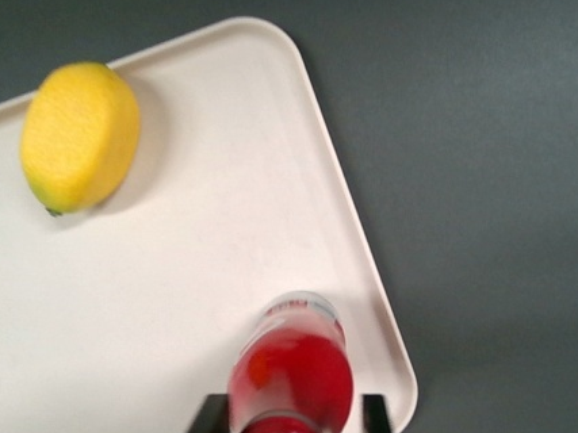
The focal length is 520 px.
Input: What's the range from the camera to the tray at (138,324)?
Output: 312 millimetres
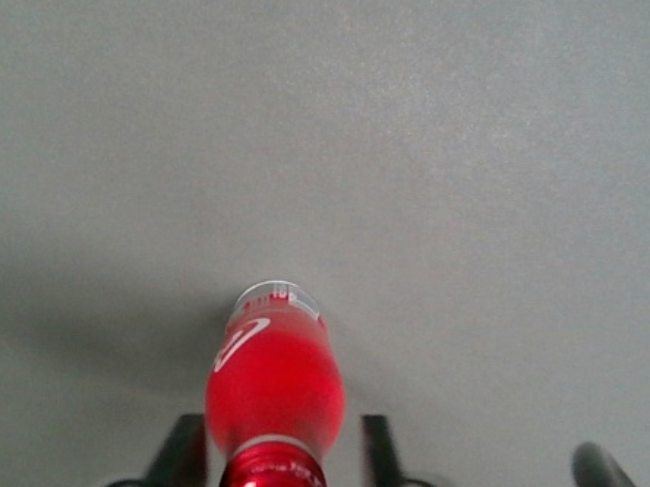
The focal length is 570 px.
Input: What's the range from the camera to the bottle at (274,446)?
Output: 128 millimetres
